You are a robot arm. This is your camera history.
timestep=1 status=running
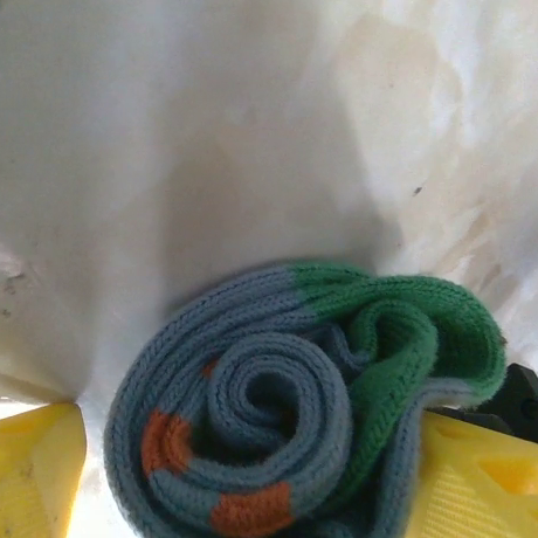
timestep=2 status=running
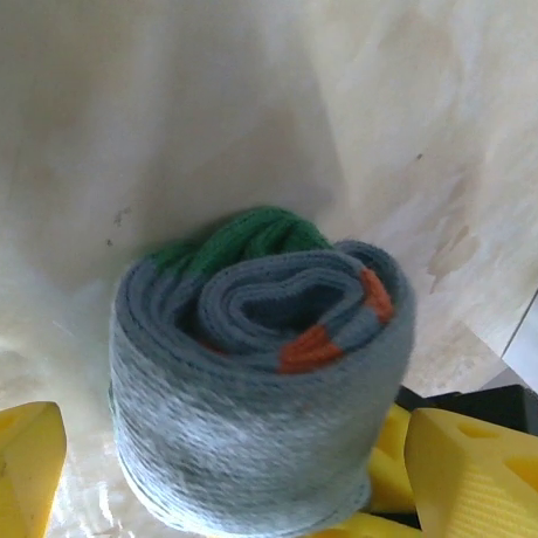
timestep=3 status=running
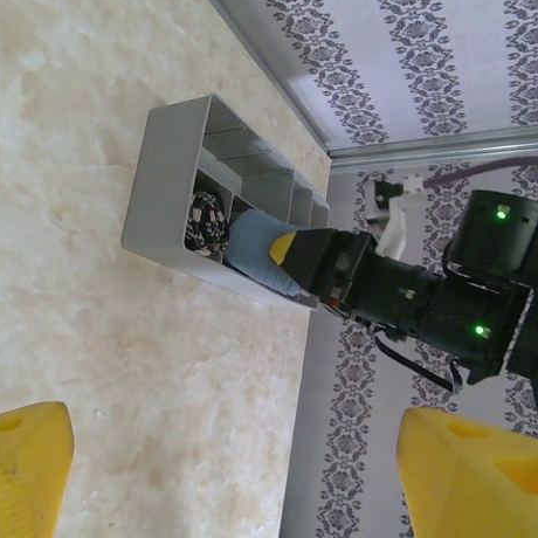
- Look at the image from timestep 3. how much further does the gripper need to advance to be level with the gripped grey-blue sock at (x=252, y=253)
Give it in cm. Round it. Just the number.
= 34
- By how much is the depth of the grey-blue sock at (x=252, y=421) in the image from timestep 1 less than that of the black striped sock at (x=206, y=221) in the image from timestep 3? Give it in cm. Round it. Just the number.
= 34
